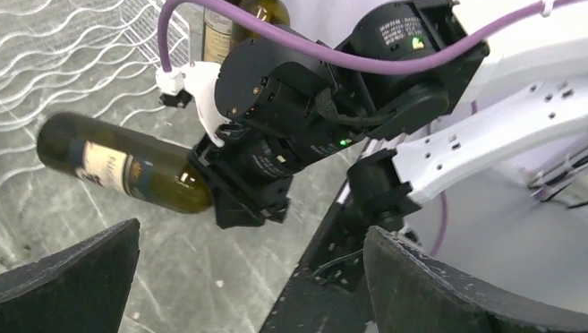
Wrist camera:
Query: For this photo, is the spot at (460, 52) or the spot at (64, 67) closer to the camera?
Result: Comparing the spot at (460, 52) and the spot at (64, 67), the smaller distance from the camera belongs to the spot at (460, 52).
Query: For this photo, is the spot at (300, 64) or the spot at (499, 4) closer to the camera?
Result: Comparing the spot at (300, 64) and the spot at (499, 4), the smaller distance from the camera belongs to the spot at (300, 64).
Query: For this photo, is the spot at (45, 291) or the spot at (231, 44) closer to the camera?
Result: Comparing the spot at (45, 291) and the spot at (231, 44), the smaller distance from the camera belongs to the spot at (45, 291).
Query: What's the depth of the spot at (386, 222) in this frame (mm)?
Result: The spot at (386, 222) lies at roughly 453 mm from the camera.
